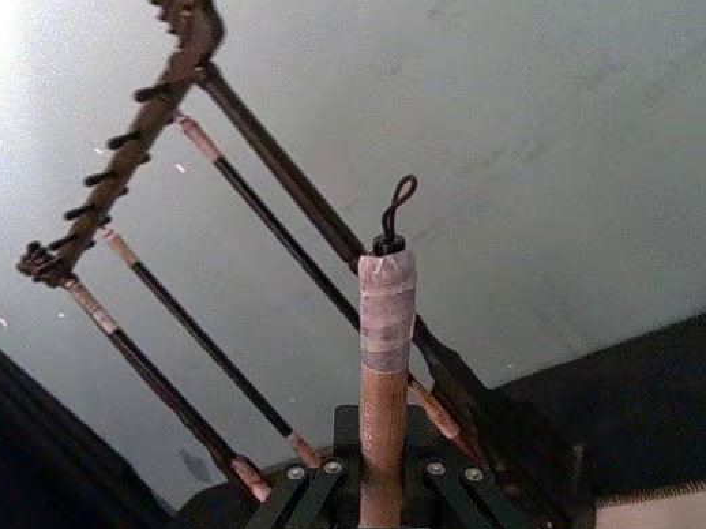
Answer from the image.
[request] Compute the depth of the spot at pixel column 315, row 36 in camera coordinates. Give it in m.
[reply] 0.410 m
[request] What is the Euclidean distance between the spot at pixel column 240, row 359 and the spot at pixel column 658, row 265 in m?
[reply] 0.486 m
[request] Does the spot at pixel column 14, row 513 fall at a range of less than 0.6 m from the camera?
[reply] Nope
